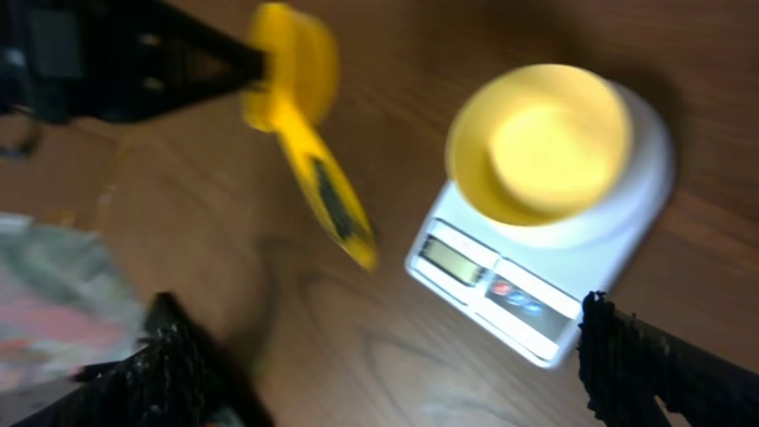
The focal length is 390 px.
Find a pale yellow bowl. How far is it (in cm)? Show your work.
Position in the image: (541, 134)
Edge pixels: (504, 75), (574, 214)
Apparent span = √((574 − 504)² + (214 − 75)²) = 156 px
True span ≈ 11.4 cm
Depth = focal length × true span / apparent span = 390 × 11.4 / 156 = 28.5 cm
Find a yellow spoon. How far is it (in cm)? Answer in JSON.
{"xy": [288, 102], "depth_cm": 19.5}
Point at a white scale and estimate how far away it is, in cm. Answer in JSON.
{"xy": [515, 274], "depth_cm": 31.4}
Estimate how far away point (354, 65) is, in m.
0.492
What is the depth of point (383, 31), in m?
0.477
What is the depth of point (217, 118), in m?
0.640
